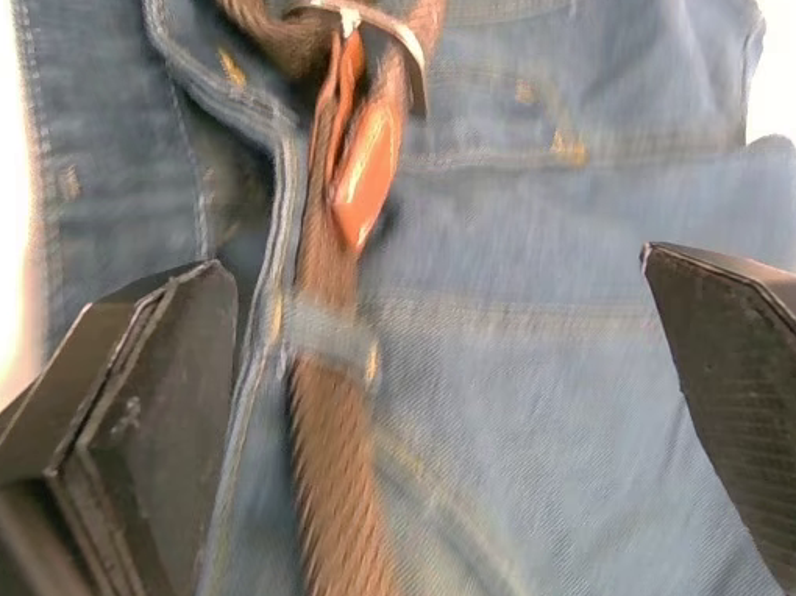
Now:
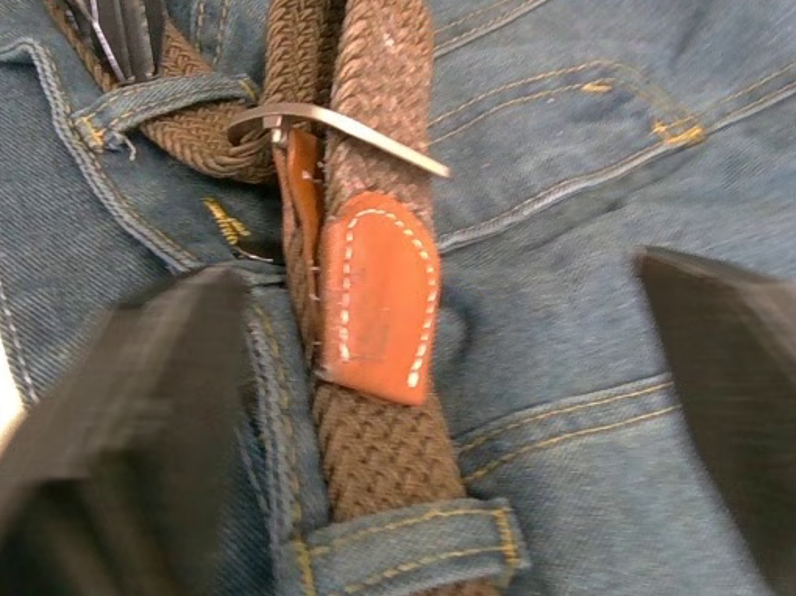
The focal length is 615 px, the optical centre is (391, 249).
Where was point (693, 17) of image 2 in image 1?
[608, 71]
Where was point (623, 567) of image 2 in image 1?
[440, 404]
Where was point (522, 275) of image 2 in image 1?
[433, 199]
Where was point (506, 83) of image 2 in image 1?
[464, 62]
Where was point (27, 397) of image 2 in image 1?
[34, 148]
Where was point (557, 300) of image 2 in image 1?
[453, 224]
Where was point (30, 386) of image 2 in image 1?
[39, 140]
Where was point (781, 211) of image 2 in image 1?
[615, 227]
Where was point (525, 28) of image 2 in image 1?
[490, 28]
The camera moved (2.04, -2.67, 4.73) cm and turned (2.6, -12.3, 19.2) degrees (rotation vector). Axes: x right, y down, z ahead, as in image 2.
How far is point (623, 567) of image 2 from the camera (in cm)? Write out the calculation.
In image 1: (440, 404)
Lens distortion: small
With the camera's turn undone = (440, 404) rotated by (-2.6, 12.3, -19.2) degrees = (634, 393)
Shift in y = 393 - 567 = -174 px
Pixels from centre = 393 - 249 = 144 px
Depth = (focal length * move down - pixels from centre * move ahead) / shift = (615 * (-2.67) - 144 * 4.73) / (-174) = (-1642.05 - 681.12) / (-174) = -2323.17 / (-174) = 13.4 cm
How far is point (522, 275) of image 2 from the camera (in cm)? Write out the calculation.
In image 1: (433, 199)
Lens distortion: small
With the camera's turn undone = (433, 199) rotated by (-2.6, 12.3, -19.2) degrees = (552, 191)
Shift in y = 191 - 275 = -84 px
Pixels from centre = 191 - 249 = -58 px
Depth = (focal length * move down - pixels from centre * move ahead) / shift = (615 * (-2.67) - (-58) * 4.73) / (-84) = (-1642.05 - (-274.34)) / (-84) = -1367.71 / (-84) = 16.3 cm
